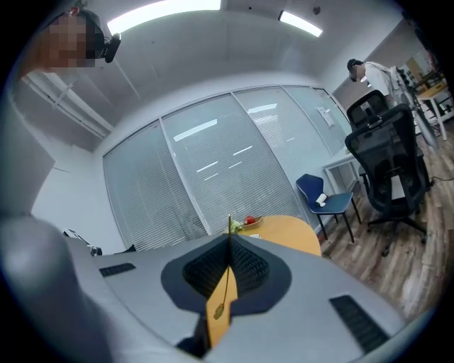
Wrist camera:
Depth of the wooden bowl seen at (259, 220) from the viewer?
80.8 cm
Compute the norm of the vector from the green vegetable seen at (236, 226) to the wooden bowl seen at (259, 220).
19.0 cm
